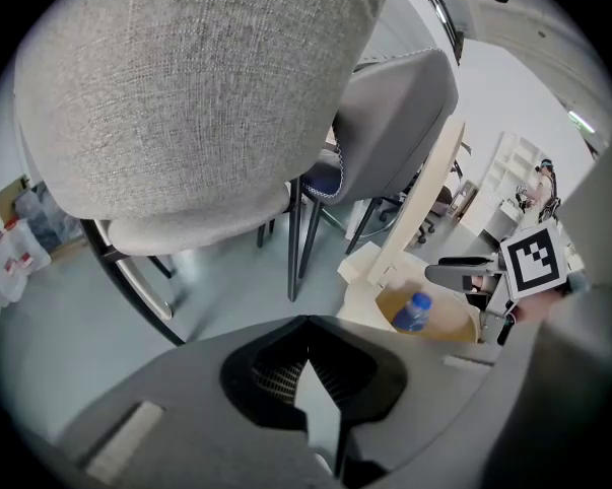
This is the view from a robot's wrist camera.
Question: How long would a straight line from the surface at (438,292) to the surface at (258,245) be (cm)?
Answer: 74.7

Question: Depth estimate for the surface at (412,243), please. Measure in cm.
Answer: 107.9

Question: Please identify which of the surface at (242,222) and the surface at (181,275) is nearest the camera.
Answer: surface at (242,222)

Question: Which lies at the greater depth: the surface at (438,292) or the surface at (258,245)?
Answer: surface at (258,245)

Question: I'd like to know the distance between the surface at (350,195) and the surface at (412,243). Measure in cm.
Answer: 104.5

Question: Can you see whether the surface at (350,195) or the surface at (276,232) is farther from the camera?
Answer: surface at (276,232)

Question: Can you estimate how far the surface at (276,232) is from the surface at (181,275) (cm)?
Answer: 54.6

